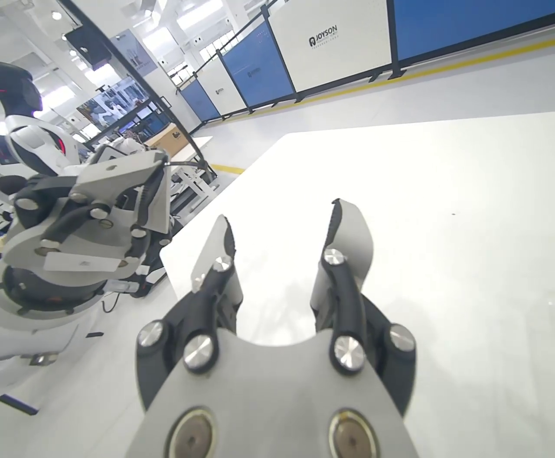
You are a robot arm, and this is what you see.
The worktop located at (x=434, y=172): more than 10 cm from the lens or not? Reply YES or NO.
Answer: YES
The point at (x=110, y=22): more than 740 cm from the lens or not? Reply YES or NO.
Answer: NO
The point at (x=311, y=67): more than 640 cm from the lens or not? Reply YES or NO.
Answer: NO
The point at (x=499, y=103): more than 80 cm from the lens or not? Reply YES or NO.
Answer: YES
The point at (x=292, y=194): more than 20 cm from the lens or not? Reply YES or NO.
Answer: YES
The point at (x=191, y=200): more than 100 cm from the lens or not? Reply YES or NO.
Answer: YES
